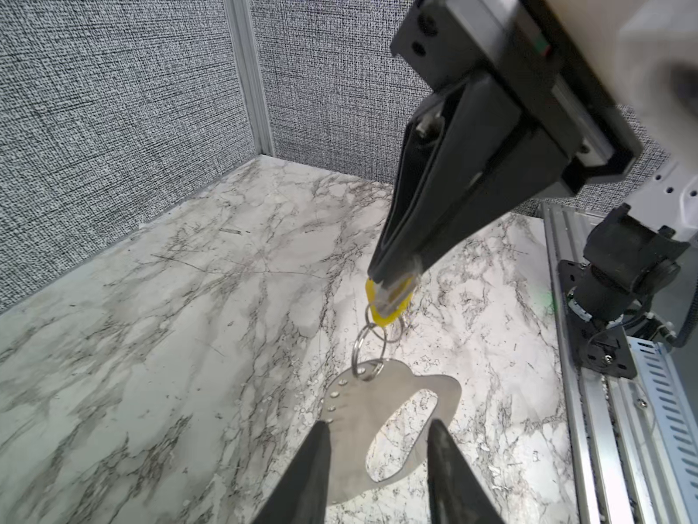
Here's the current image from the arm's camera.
If the gripper moves 5 cm in the direction it points, is it still short of the yellow-tagged key seen at (384,315), or not?
=> No
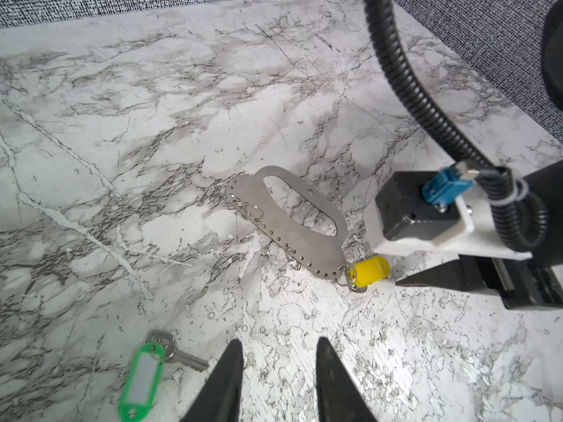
If the gripper moves 6 cm in the direction it points, is it still short of the yellow tag seen at (368,270), or not?
=> Yes
